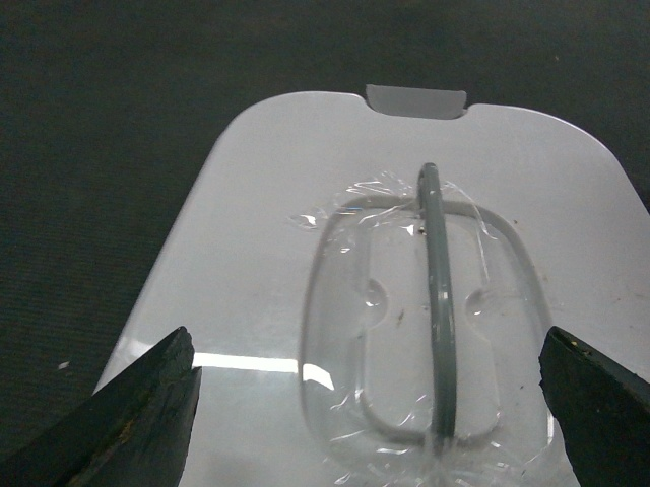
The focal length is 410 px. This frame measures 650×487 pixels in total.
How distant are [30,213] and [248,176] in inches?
5.32

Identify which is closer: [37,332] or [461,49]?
[37,332]

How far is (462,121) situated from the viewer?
0.232 meters

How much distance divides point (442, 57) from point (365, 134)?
0.202 m

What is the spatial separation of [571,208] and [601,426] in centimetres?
14.1

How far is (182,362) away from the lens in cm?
9.1

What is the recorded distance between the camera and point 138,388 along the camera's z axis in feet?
0.249

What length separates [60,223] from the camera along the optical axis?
0.759ft

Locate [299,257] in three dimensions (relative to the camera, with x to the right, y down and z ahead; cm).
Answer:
(-1.4, 0.2, 17.3)

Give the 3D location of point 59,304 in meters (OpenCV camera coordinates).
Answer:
(-0.133, 0.026, 0.198)

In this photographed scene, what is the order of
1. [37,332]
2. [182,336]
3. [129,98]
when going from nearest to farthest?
[182,336] → [37,332] → [129,98]

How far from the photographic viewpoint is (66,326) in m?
0.191

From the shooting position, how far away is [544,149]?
0.727 ft

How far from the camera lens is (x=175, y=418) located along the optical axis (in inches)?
3.38

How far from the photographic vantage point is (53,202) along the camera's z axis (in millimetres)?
241

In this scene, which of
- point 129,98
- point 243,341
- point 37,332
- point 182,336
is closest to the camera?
point 182,336

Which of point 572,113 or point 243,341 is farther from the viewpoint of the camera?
point 572,113

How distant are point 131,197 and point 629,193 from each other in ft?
0.957

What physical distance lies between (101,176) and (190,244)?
122mm

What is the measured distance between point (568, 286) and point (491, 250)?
1.84 inches

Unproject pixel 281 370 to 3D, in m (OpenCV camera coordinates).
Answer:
(-0.018, 0.041, 0.142)

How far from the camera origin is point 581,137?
23.3 cm

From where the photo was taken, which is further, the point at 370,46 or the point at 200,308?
the point at 370,46
